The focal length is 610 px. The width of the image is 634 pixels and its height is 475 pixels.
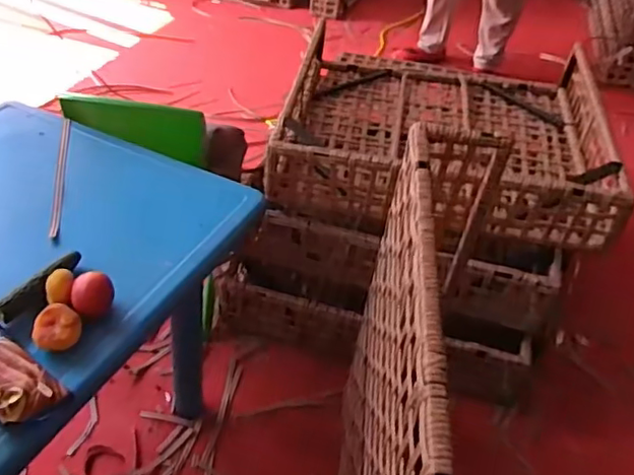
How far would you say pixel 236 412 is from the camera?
1.187 m

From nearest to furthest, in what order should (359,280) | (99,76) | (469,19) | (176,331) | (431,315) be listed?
1. (431,315)
2. (176,331)
3. (359,280)
4. (99,76)
5. (469,19)

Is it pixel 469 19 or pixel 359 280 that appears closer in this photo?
pixel 359 280

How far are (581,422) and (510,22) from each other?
4.548 feet

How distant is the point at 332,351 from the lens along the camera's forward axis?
4.197ft

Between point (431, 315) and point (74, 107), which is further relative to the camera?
point (74, 107)

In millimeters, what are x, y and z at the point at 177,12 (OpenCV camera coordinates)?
(-587, -941, 2520)

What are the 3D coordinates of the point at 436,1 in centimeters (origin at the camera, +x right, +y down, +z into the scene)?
(39.8, -81.2, 221.2)

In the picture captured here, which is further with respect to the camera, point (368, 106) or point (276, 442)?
point (368, 106)

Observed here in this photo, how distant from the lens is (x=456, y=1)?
2.179 meters

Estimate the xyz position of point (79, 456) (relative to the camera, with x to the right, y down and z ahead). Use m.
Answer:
(-0.432, 0.400, 1.062)

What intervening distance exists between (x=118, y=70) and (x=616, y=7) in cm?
182.7

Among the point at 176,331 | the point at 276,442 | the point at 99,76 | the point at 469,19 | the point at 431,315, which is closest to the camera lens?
the point at 431,315

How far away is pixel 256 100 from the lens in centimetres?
203.4

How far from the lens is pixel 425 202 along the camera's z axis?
74.6cm

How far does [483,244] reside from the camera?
1.443 m

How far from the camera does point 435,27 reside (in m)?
2.272

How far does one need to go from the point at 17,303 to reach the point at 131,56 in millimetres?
1660

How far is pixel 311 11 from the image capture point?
258.7 cm

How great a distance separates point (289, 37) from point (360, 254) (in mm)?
1398

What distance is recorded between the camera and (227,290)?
4.232 ft

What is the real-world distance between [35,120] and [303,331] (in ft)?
2.191

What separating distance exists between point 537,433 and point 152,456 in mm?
761
